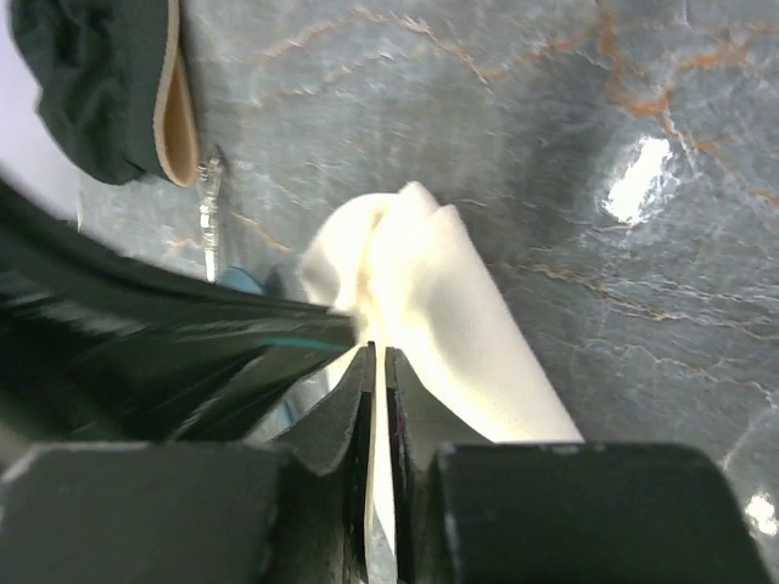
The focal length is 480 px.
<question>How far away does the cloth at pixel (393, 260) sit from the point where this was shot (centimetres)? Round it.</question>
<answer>Around 16cm</answer>
